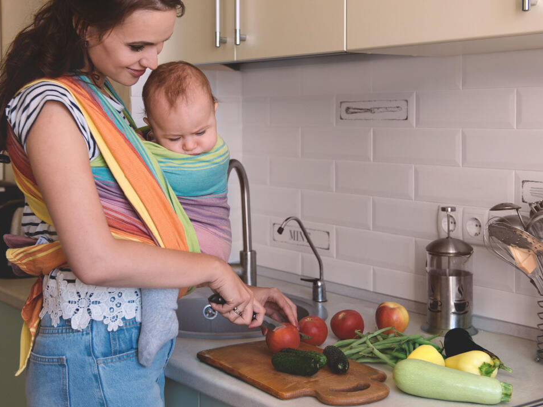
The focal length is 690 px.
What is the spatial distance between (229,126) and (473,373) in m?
1.25

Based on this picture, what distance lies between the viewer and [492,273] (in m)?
1.61

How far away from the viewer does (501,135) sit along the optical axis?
1.57 m

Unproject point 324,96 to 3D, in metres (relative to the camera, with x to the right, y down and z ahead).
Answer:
(0.15, -0.30, 1.98)

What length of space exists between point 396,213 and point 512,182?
1.11ft

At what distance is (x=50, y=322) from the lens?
1.18 meters

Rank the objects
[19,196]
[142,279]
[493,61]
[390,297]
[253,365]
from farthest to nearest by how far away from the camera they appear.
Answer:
[19,196] → [390,297] → [493,61] → [253,365] → [142,279]

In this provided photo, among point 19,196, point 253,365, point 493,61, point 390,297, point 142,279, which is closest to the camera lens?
point 142,279

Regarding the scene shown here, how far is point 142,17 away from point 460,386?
78 cm

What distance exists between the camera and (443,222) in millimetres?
1698

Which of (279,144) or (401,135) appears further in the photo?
(279,144)

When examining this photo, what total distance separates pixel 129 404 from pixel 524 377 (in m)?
0.72

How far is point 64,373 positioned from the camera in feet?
3.80

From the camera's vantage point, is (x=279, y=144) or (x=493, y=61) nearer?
(x=493, y=61)

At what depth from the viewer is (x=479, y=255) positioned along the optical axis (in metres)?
1.63

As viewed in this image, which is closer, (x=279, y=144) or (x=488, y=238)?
(x=488, y=238)

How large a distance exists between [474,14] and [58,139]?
696 millimetres

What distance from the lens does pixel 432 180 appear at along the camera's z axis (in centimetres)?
172

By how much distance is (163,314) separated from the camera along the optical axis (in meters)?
1.18

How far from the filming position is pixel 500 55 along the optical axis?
1547 mm

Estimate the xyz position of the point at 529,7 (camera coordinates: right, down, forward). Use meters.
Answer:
(0.39, -0.30, 1.08)

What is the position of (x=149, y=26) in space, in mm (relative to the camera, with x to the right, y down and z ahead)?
(-194, -279, 1090)

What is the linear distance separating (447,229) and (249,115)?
84cm
